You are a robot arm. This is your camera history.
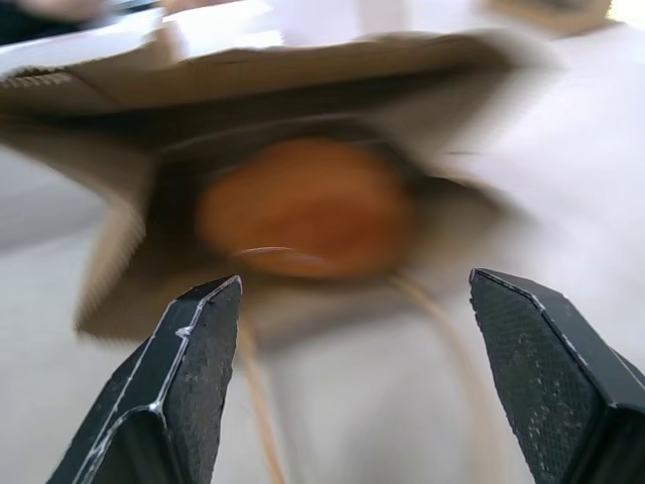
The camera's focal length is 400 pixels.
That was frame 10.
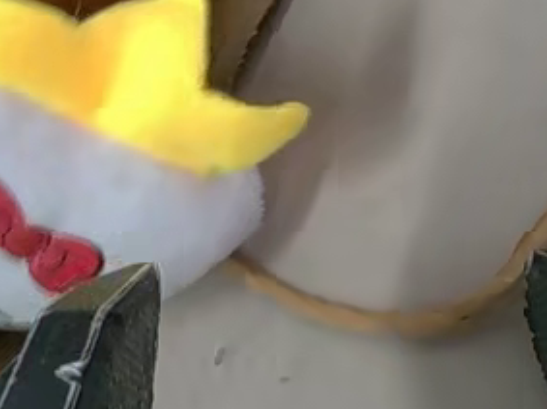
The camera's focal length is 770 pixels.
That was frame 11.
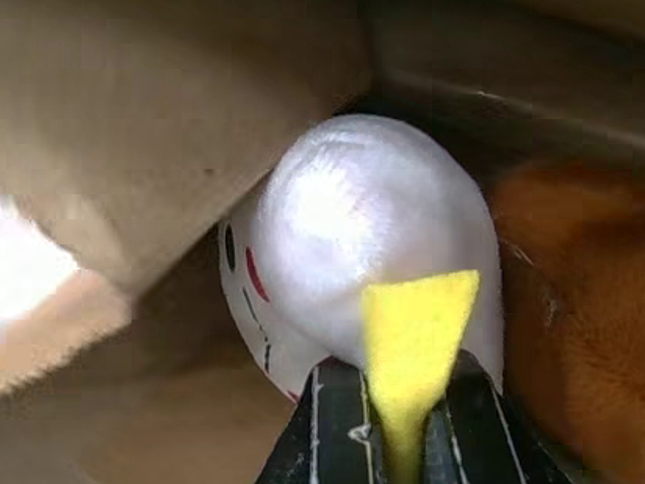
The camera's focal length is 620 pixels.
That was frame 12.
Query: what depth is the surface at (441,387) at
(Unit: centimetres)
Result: 7.3 cm.
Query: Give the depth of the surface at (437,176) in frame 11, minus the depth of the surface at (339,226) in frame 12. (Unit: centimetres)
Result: 4.1 cm.
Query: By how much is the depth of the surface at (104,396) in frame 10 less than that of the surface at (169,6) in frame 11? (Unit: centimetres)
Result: 5.4 cm.
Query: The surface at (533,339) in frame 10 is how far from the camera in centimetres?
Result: 7.3 cm.
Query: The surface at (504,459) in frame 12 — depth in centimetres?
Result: 6.5 cm.
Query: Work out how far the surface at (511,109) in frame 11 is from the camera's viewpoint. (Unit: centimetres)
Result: 11.7 cm.
